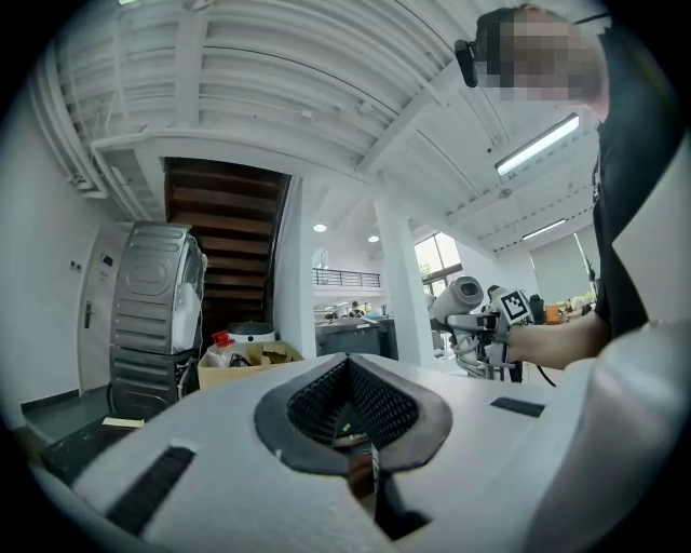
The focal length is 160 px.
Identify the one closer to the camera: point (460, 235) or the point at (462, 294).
point at (462, 294)
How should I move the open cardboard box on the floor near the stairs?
Hold it from underneath with both hands and keep it level so nothing falls out of the top.
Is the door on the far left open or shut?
It is shut.
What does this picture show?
A fisheye view over a gripper with dark textured fingers shows a white room with a wooden staircase, stacked grey appliances, a cardboard box of items, and a person in a dark shirt on the right holding a device with a square black-and-white marker.
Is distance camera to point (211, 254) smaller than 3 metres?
Yes
